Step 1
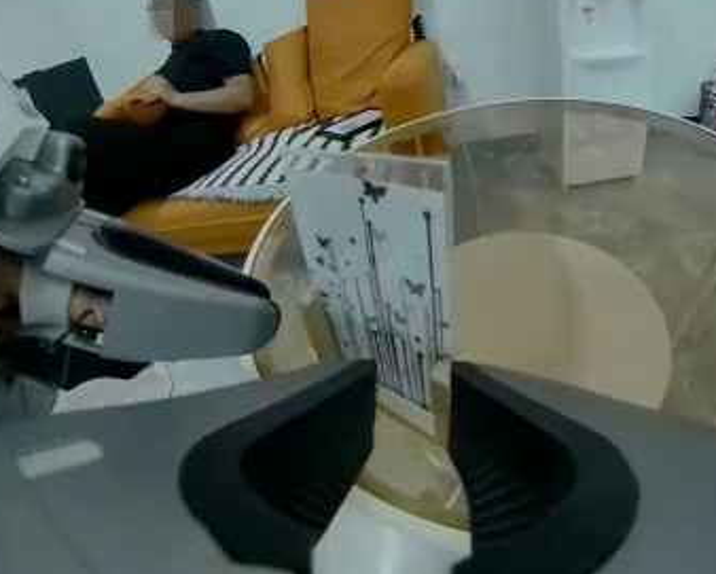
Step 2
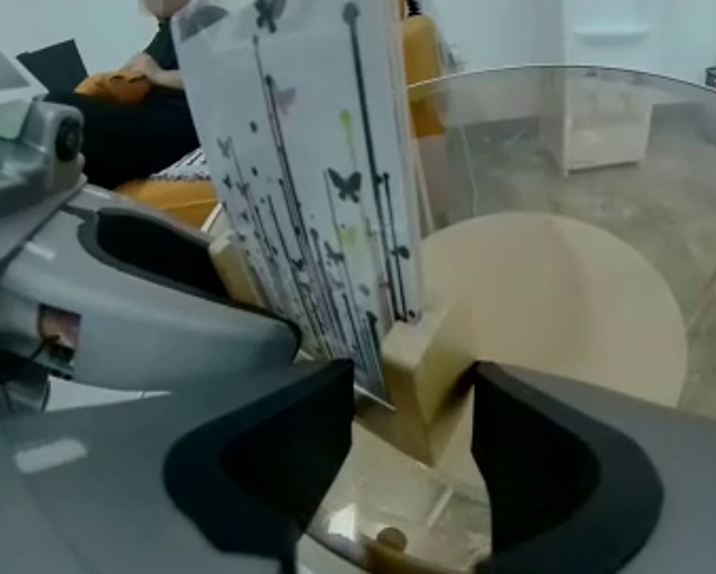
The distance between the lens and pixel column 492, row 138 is 46.1 centimetres.
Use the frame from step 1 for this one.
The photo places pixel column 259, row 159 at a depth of 80.3 centimetres.
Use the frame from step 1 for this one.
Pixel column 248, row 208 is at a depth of 74.6 centimetres.
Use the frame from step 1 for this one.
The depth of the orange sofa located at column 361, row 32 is 77.1 centimetres.
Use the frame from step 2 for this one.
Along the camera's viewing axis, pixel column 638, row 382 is 28.2 centimetres out.
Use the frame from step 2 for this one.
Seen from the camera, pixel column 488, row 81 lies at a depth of 40.9 centimetres.
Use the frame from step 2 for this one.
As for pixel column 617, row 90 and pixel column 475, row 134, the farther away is pixel column 475, row 134.
